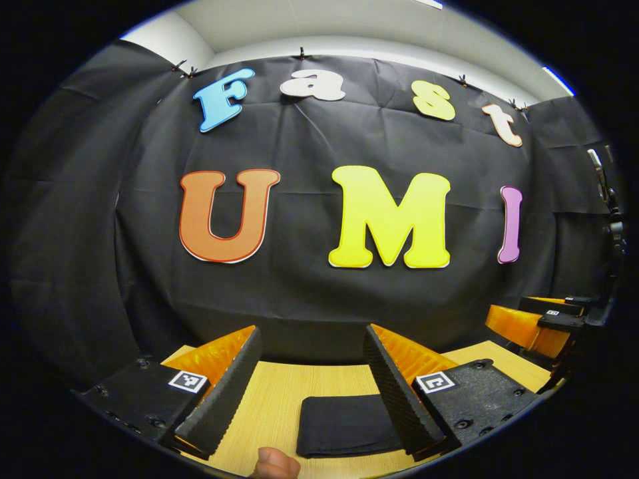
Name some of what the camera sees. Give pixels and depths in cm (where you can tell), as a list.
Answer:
- wooden table [280, 398]: 36.6 cm
- dark stand [610, 226]
- black cloth wall [321, 293]: 51.9 cm
- dark jeans [347, 425]

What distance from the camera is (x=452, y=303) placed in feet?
1.68

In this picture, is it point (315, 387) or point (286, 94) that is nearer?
point (315, 387)

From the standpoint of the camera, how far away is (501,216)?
503 mm

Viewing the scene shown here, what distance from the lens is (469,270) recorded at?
1.680 ft

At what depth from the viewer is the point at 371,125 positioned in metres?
0.57

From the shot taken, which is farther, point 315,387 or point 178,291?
point 178,291

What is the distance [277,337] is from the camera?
51.7 centimetres

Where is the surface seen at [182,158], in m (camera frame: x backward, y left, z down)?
(-0.563, 0.464, -0.314)

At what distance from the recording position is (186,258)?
525mm

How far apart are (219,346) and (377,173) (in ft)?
1.86

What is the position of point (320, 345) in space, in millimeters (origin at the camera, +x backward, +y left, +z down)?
(-518, -3, 330)

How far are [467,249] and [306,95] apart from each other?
30.48 inches

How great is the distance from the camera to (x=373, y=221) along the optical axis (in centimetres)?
53.1

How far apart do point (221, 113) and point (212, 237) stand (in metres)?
0.51

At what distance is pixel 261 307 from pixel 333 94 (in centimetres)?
81.2

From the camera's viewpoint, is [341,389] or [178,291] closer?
[341,389]

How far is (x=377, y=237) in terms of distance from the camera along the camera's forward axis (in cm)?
52.7
